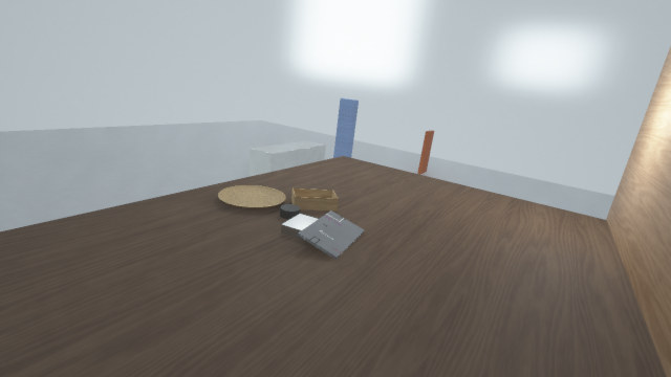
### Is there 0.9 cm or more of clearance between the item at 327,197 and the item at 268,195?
yes

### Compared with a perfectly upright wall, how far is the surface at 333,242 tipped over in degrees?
around 74°

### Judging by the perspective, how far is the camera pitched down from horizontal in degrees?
around 17°

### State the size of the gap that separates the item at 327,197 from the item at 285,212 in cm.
around 1.9 cm

